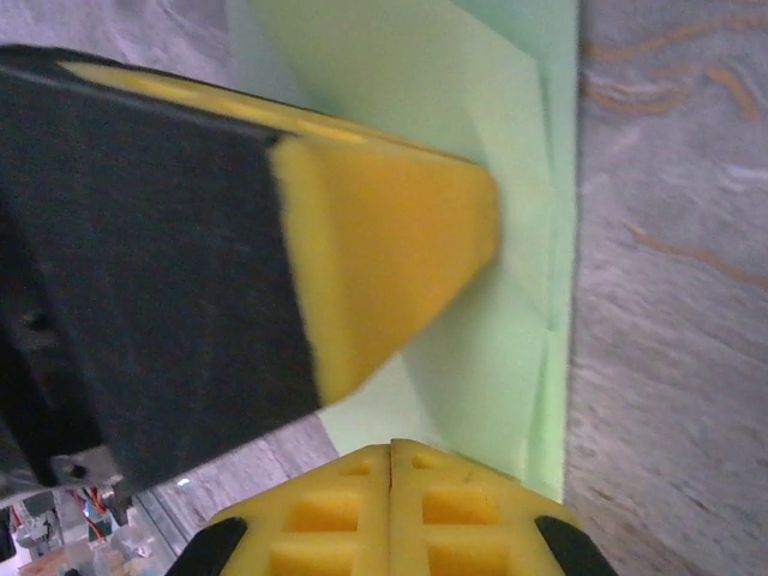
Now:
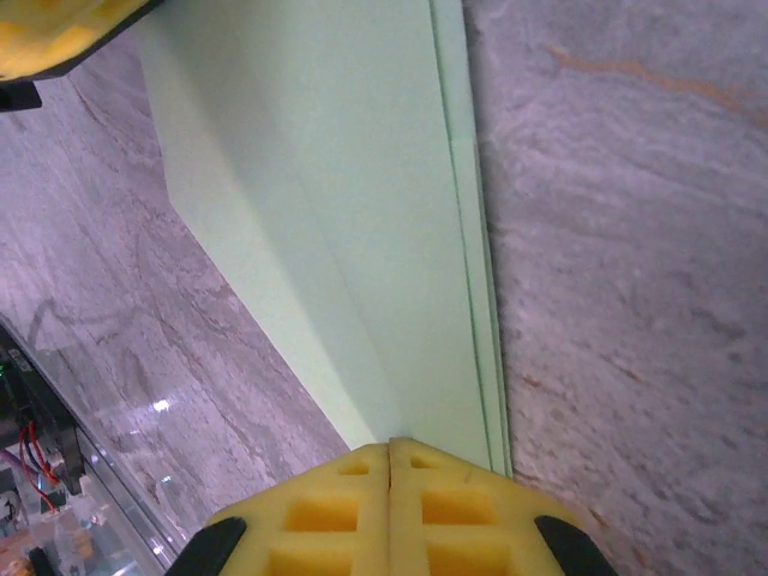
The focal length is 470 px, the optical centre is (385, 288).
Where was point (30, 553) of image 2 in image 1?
[65, 574]
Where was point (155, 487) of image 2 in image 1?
hidden
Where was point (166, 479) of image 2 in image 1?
hidden
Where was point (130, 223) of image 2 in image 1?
hidden
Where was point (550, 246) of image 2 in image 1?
[625, 385]
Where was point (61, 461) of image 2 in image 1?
[111, 493]
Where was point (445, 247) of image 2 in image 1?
[525, 369]
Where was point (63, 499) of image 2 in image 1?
[108, 528]
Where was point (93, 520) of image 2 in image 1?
[139, 552]
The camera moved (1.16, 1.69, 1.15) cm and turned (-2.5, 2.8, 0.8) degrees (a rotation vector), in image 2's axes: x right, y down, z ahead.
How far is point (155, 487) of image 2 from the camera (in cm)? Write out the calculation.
Match in image 1: hidden, so can't triangulate
Depth ~ 22.0 cm
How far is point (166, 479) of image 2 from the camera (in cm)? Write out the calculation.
Match in image 1: hidden, so can't triangulate
Depth ~ 20.5 cm
